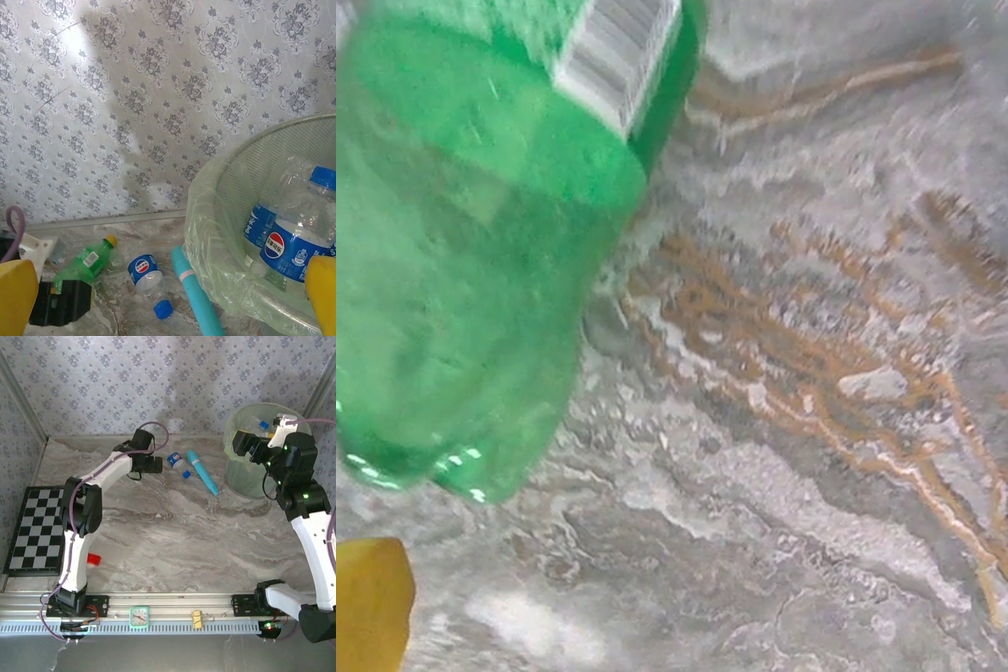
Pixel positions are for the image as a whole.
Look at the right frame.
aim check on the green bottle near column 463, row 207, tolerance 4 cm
Nope
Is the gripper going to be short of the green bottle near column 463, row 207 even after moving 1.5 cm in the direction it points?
Yep
